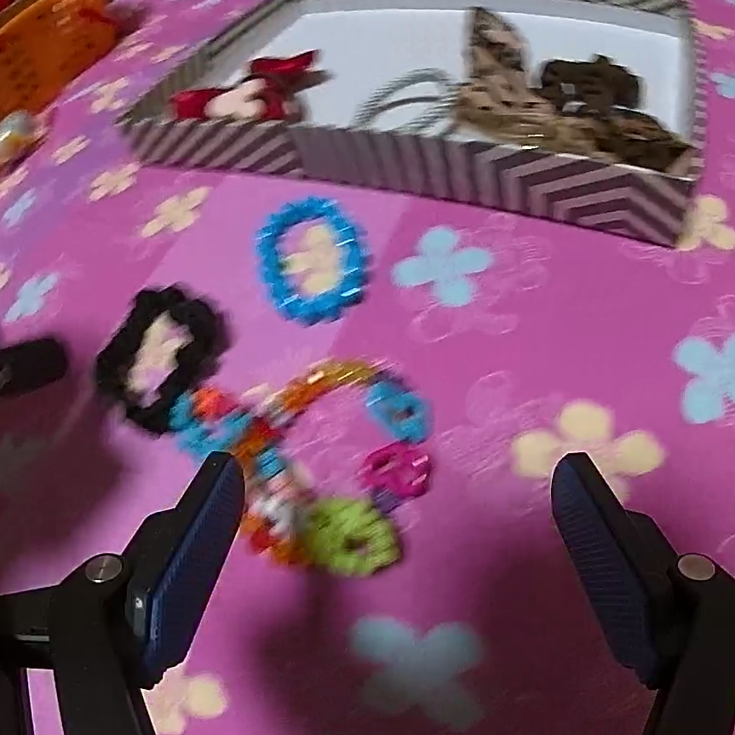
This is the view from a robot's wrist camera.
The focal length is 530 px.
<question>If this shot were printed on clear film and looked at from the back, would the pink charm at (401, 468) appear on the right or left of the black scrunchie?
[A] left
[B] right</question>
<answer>[A] left</answer>
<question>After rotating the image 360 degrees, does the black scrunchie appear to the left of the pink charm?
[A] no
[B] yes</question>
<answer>[B] yes</answer>
